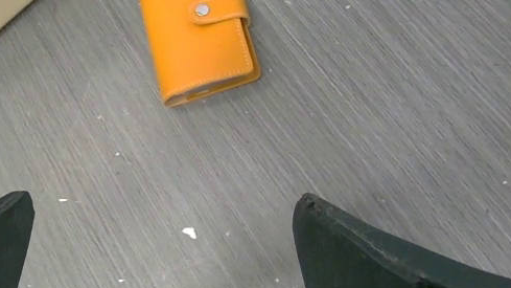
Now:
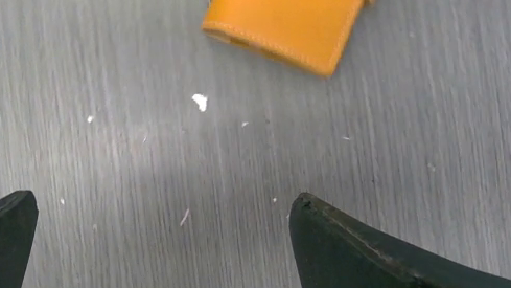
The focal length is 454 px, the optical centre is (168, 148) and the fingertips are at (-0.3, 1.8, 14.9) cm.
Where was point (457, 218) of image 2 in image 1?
[423, 229]
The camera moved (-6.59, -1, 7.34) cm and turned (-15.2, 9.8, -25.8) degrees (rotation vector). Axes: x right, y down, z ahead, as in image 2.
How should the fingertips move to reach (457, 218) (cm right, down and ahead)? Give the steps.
Same point in image 1: (423, 229)
Lens distortion: small
Without the rotation = (423, 229) rotated by (15.2, -9.8, 25.8) degrees = (296, 186)
Shift in x = 296 - 457 = -161 px
Pixels from centre = 296 - 168 = 128 px
Depth = (focal length × move right - pixels from centre × move ahead) / shift = (454 × (-6.59) - 128 × 7.34) / (-161) = (-2991.86 - 939.52) / (-161) = -3931.38 / (-161) = 24.4 cm
Right of the camera ≈ 15.7 cm
Down from the camera ≈ 3.8 cm
From the fingertips = (right, down, depth) - fingertips = (15.7, 3.8, 24.4) - (-0.3, 1.8, 14.9) = (16.0, 2.0, 9.5) cm
Between the fingers? no
